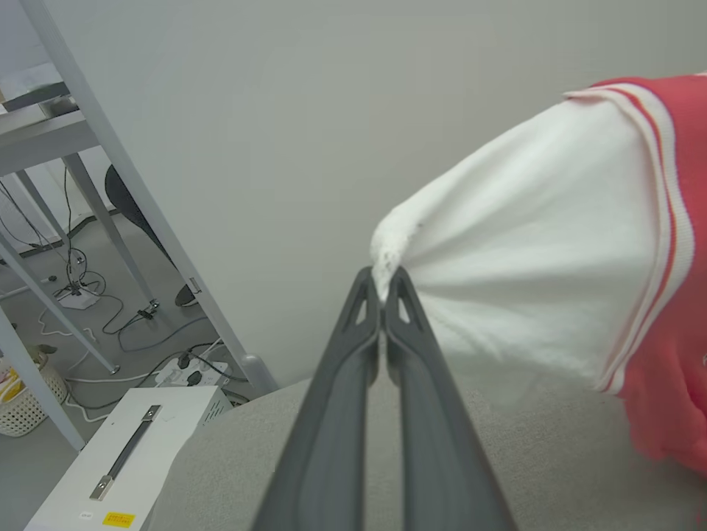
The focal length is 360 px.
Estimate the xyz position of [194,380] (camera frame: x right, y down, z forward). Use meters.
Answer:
(-0.411, 0.299, 0.951)

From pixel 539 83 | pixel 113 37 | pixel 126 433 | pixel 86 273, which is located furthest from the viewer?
pixel 86 273

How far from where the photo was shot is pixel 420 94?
19.13 inches

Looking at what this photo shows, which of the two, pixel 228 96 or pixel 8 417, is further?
pixel 8 417

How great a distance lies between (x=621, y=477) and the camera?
0.29 metres

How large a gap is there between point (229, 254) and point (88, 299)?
4.248 feet

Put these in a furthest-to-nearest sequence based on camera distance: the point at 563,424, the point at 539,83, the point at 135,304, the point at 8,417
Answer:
1. the point at 135,304
2. the point at 8,417
3. the point at 539,83
4. the point at 563,424

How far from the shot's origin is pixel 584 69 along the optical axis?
0.48 metres

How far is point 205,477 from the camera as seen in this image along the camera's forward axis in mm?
416

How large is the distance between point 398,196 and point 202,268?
13.41 inches

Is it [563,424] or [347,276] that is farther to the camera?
[347,276]

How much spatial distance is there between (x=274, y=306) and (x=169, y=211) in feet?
0.77

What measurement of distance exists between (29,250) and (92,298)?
1.01 metres

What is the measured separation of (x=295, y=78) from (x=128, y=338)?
45.53 inches

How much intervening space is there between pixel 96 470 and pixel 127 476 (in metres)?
0.08

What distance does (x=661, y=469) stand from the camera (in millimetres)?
286

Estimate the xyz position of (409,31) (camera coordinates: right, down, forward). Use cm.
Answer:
(7.2, -30.1, 44.5)

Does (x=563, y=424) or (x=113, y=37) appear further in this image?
(x=113, y=37)

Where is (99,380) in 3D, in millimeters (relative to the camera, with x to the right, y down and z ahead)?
(-775, 349, 1110)

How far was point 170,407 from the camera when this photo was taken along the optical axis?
0.74 m

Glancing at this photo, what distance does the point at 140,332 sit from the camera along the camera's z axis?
125.7 cm

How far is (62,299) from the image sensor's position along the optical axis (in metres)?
1.55

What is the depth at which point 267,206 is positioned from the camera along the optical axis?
1.814ft
